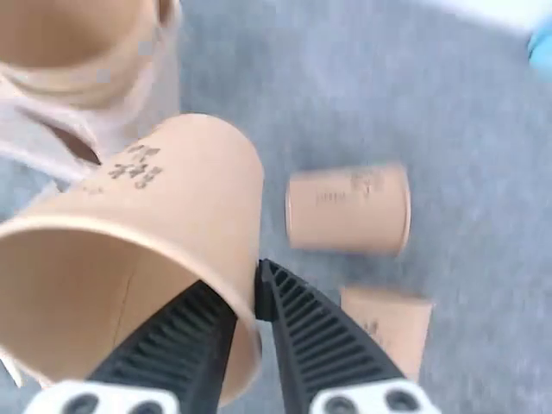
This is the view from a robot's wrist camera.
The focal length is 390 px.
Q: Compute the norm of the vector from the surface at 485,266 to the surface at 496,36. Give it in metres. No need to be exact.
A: 0.24 meters.
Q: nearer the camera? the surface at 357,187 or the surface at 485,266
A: The surface at 357,187.
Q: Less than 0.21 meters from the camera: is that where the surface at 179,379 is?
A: Yes.
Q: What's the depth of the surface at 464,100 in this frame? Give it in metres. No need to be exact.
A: 0.39 meters.
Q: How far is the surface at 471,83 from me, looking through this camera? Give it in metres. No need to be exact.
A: 0.39 meters.
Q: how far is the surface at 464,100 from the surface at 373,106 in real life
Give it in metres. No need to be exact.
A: 0.10 meters.
